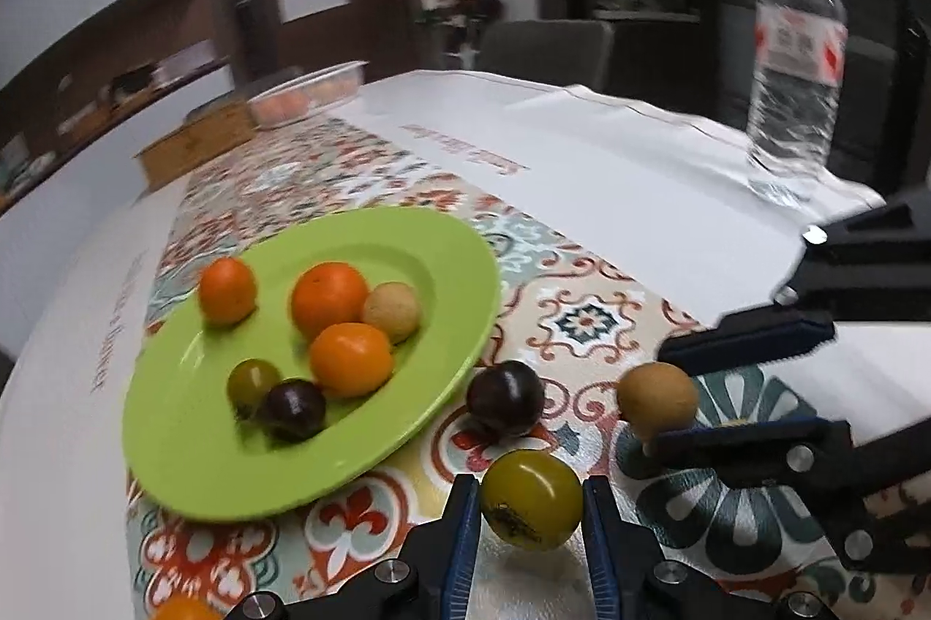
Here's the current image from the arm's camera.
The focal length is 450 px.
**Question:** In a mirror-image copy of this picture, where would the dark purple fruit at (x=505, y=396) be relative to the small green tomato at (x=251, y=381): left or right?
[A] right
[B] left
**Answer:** B

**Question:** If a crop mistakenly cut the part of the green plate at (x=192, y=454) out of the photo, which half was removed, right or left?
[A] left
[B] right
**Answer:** A

